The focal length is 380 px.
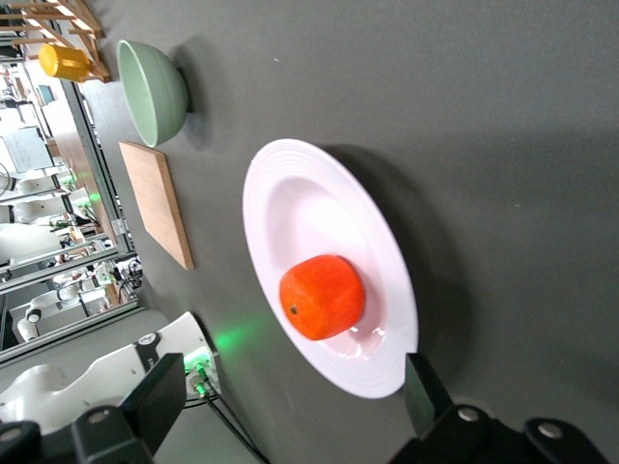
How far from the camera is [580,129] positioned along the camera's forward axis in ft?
0.510

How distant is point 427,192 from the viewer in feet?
0.753

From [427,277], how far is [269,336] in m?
0.329

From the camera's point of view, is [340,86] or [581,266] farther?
[340,86]

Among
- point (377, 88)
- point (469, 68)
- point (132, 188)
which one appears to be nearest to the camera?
point (469, 68)

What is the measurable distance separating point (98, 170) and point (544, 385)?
6.435ft

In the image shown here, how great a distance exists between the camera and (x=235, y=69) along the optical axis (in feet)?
1.200

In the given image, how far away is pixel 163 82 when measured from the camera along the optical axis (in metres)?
0.440

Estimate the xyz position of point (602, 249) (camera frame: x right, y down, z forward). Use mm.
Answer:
(128, 7, 163)

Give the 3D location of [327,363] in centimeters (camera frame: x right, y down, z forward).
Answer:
(1.3, 11.8, 33.8)

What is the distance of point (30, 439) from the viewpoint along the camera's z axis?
9.5 centimetres

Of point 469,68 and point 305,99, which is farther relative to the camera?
point 305,99

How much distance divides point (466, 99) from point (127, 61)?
1.545 ft

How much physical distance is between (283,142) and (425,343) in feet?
0.591

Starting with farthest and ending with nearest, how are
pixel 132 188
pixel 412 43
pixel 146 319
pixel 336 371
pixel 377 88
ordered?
pixel 146 319
pixel 132 188
pixel 336 371
pixel 377 88
pixel 412 43

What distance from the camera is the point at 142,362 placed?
0.796 metres

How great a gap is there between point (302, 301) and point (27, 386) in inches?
29.67

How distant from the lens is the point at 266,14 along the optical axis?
30.0 centimetres

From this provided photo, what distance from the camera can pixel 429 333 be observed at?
0.875 feet

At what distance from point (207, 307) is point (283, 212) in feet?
1.636

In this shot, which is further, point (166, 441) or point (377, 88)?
point (166, 441)

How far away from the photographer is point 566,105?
157 millimetres

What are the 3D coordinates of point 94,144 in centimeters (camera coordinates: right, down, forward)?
(-100.9, -41.1, 171.5)
